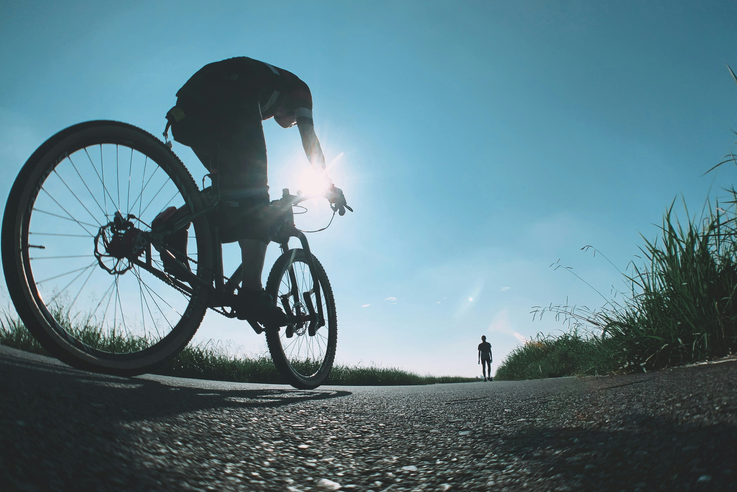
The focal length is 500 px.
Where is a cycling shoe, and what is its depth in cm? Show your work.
Pixel: (260, 308)
Endpoints: (238, 297), (287, 322)
Span in the image = sqrt((287 - 238)**2 + (322 - 297)**2) = 55 px
True span ~ 24.8 cm
Depth = focal length * true span / span in the image = 500 * 24.8 / 55 = 225.5 cm
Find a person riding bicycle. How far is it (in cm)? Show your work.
Pixel: (244, 158)
Endpoints: (236, 57), (256, 321)
Span in the image = sqrt((256 - 236)**2 + (321 - 57)**2) = 265 px
True span ~ 121.2 cm
Depth = focal length * true span / span in the image = 500 * 121.2 / 265 = 228.7 cm
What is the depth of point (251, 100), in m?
2.38
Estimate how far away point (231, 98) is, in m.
2.33
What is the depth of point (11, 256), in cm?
157.4
